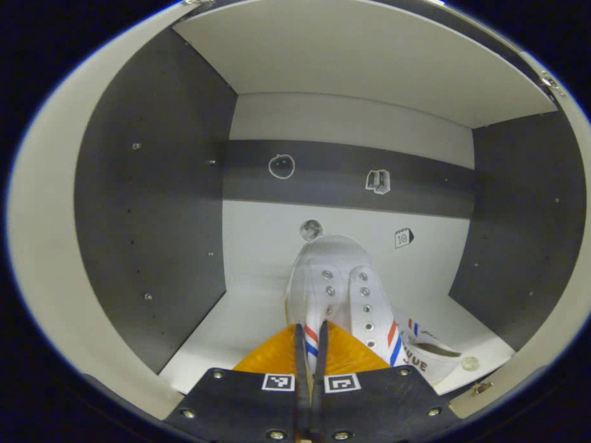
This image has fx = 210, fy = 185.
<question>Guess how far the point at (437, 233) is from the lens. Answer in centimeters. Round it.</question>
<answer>21 centimetres</answer>
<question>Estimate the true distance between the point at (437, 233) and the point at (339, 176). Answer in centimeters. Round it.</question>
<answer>15 centimetres</answer>
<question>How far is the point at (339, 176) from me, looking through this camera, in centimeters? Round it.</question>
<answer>21 centimetres</answer>
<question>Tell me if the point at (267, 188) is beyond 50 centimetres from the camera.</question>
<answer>Nope</answer>
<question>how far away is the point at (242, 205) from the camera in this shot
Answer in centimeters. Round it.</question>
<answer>23 centimetres</answer>
